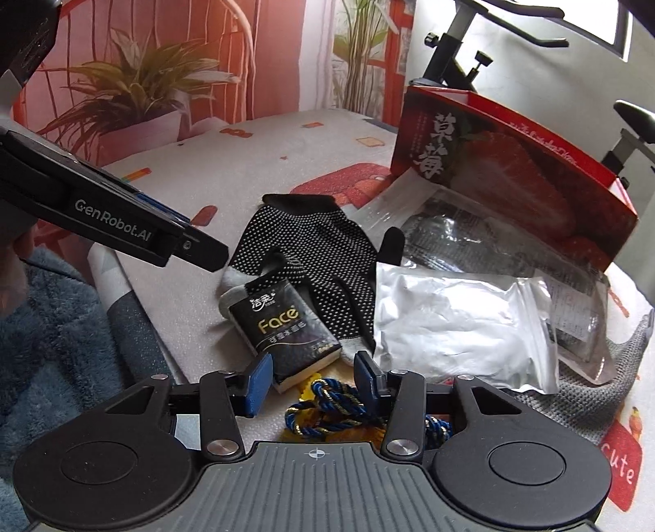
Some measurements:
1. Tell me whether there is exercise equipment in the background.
Yes, part of what looks like an exercise bike is visible at the upper right.
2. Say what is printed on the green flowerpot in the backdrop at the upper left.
The flowerpot there is pink, not green, and no print can be seen on it.
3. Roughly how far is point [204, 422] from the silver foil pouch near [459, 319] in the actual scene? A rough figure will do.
Approximately 0.19 m.
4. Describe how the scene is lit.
Bright, fairly even indoor light.
